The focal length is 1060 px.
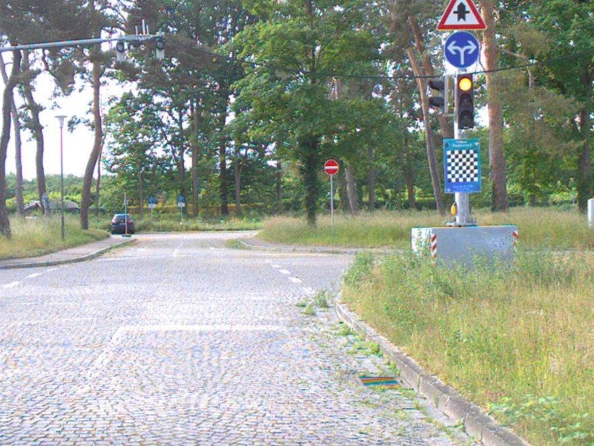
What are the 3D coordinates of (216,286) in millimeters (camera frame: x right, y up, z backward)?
(-1613, -1198, -21055)

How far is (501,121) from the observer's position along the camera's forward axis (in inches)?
1640

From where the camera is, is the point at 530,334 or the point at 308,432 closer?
the point at 308,432

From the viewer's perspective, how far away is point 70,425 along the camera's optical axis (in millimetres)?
7410

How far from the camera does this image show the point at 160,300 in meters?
18.1

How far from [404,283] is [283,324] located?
1.70 metres

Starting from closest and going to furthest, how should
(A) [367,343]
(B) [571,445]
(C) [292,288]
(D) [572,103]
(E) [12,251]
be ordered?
(B) [571,445], (A) [367,343], (C) [292,288], (E) [12,251], (D) [572,103]

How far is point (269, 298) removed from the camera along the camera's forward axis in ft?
59.3

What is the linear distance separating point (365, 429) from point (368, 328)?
5566 millimetres

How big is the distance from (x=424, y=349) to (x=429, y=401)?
4.95ft

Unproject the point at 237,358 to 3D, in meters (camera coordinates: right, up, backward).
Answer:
(-0.62, -1.33, -10.95)

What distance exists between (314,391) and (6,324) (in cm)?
702

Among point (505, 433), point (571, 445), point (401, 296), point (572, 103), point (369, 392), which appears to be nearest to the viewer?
point (571, 445)

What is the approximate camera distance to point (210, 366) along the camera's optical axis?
10282mm

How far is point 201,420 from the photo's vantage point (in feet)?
25.2

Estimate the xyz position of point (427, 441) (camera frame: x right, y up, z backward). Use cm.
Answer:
(90, -145, -742)

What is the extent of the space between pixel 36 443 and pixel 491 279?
8639 mm

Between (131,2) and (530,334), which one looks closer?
(530,334)

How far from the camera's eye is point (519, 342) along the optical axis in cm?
912

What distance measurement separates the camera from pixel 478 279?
45.5 feet

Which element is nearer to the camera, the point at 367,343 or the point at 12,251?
the point at 367,343

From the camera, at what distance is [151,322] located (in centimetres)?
1441

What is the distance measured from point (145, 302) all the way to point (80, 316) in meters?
2.22
